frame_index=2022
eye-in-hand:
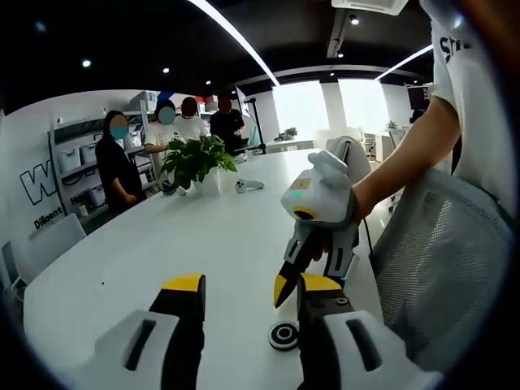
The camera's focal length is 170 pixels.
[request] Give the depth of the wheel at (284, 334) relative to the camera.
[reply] Somewhere near 15.5 centimeters.
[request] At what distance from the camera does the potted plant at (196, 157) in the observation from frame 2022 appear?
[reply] The depth is 72.1 centimeters.
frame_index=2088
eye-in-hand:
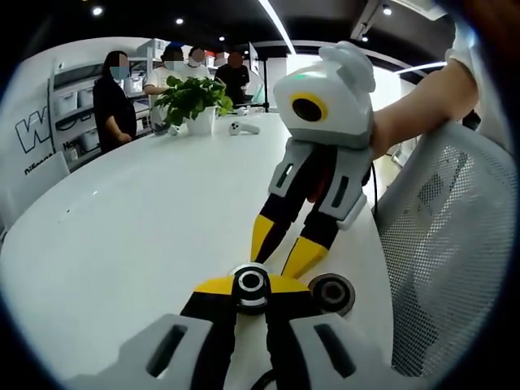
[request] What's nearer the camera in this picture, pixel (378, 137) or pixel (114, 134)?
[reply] Pixel (378, 137) sits closer.
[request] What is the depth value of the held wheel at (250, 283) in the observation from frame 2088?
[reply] Roughly 12.7 centimeters.
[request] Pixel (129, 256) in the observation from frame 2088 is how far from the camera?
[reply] 15.4 centimeters from the camera.
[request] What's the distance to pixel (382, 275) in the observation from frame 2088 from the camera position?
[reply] Looks like 12.9 centimeters.
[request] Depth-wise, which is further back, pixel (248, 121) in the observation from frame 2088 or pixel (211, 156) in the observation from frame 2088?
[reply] Pixel (248, 121) in the observation from frame 2088 is more distant.
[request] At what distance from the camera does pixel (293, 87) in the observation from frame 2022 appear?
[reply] About 476.5 centimeters.
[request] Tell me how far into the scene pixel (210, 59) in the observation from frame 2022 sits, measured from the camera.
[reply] The depth is 307.2 centimeters.
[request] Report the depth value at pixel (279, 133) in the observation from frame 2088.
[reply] Around 69.3 centimeters.
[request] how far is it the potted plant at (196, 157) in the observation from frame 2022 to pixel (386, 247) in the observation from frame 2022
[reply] About 74.8 centimeters apart.
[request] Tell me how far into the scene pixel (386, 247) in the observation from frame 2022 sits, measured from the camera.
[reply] 23.2 centimeters, roughly.
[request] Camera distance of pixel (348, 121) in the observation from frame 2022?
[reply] The depth is 458.4 centimeters.
